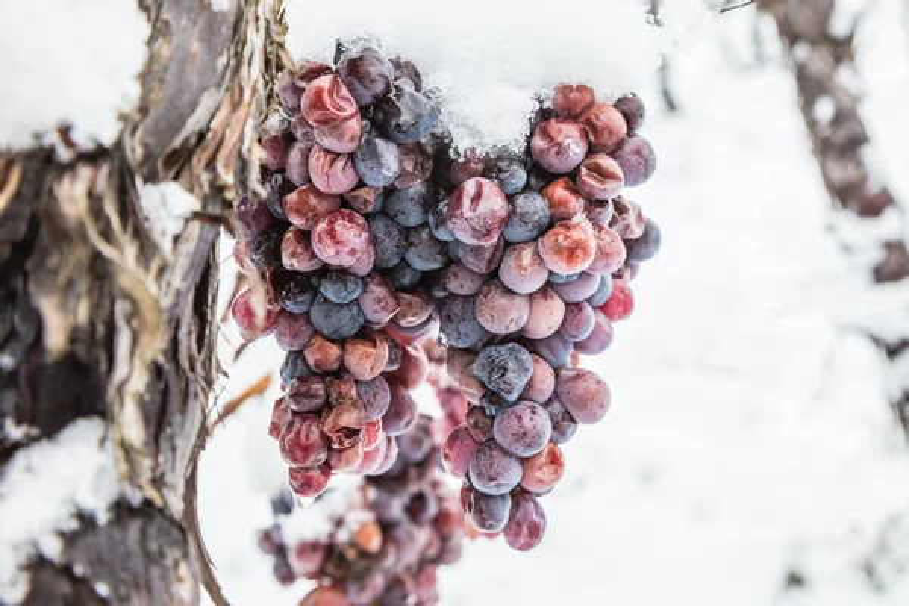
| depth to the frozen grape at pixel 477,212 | 277mm. |
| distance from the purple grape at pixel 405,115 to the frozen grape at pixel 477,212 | 28mm. |
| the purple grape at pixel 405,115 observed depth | 276mm. |
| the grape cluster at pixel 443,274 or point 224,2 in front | Point 224,2. |
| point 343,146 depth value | 273mm. |
